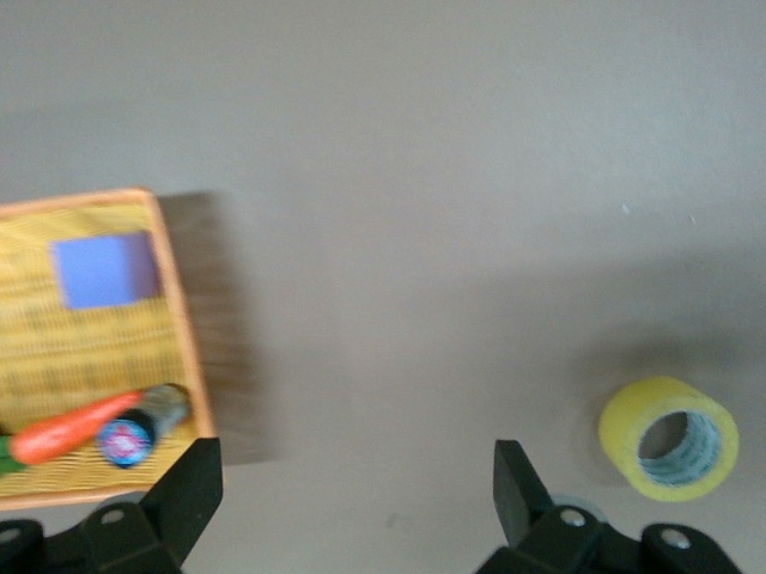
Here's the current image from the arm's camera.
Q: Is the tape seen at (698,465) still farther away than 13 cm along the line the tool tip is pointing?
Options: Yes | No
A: Yes
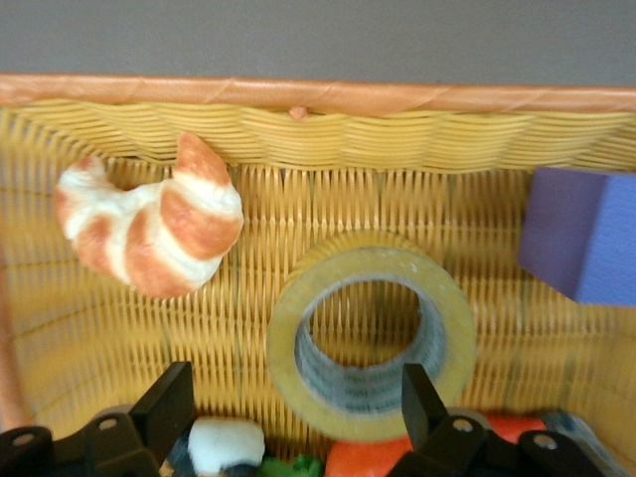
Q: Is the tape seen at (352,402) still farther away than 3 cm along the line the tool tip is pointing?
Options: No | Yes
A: Yes
